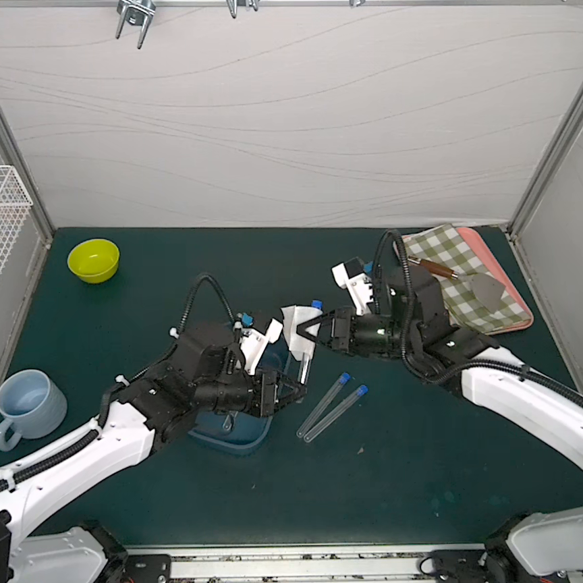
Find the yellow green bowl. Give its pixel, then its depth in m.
(95, 260), 1.140 m
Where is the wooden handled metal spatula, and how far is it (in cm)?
(490, 289), 110.4 cm
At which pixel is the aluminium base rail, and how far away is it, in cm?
(245, 580), 76.5 cm
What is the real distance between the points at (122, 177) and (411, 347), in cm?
78.5
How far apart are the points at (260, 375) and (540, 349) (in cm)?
68.3
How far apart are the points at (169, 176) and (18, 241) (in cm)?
42.8
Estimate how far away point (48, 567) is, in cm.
53.9
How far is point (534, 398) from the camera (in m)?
0.524
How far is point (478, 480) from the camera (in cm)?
84.8
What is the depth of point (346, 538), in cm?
79.4
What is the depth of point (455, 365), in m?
0.590
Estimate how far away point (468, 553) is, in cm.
77.4
